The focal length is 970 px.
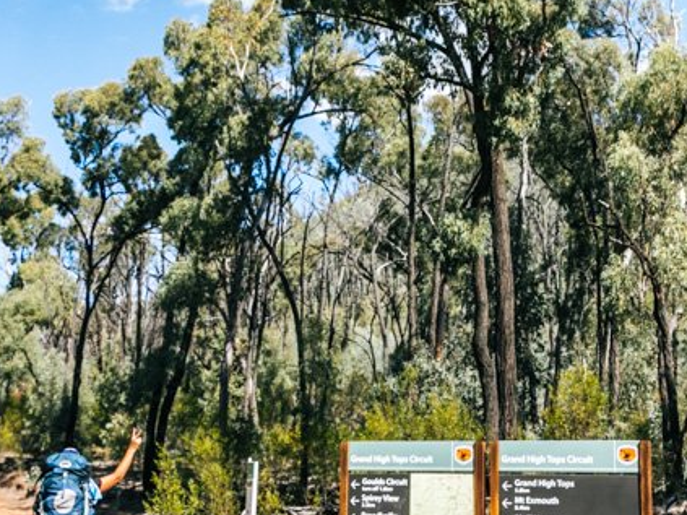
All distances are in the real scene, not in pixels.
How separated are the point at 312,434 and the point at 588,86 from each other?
12019mm

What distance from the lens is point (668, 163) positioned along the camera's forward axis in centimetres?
2253

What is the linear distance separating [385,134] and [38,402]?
2362 cm

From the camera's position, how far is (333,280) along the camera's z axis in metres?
59.0

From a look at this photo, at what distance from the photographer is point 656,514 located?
1573 centimetres

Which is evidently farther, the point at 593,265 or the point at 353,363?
the point at 353,363

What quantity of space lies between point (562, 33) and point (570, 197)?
12.4 metres

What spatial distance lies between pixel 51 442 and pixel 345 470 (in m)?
32.6

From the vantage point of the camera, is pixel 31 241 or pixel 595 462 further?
pixel 31 241

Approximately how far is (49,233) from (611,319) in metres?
23.6

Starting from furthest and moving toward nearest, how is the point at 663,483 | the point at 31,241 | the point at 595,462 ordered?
the point at 31,241
the point at 663,483
the point at 595,462

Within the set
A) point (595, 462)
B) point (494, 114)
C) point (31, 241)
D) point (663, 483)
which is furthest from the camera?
point (31, 241)

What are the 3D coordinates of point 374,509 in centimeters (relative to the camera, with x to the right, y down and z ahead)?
(37, 272, 1097)

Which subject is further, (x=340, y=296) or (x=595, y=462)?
(x=340, y=296)

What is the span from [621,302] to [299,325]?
25.9 feet

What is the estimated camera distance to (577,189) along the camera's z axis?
26409mm

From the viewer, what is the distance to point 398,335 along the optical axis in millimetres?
36499

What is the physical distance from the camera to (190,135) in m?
25.7

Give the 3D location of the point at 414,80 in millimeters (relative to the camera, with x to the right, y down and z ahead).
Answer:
(1577, -3875, 20960)

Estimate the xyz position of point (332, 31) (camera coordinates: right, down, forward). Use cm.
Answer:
(-23, -490, 2086)

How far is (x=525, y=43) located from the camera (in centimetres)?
1474

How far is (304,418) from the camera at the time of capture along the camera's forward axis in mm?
21969

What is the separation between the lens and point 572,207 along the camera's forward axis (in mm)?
27132
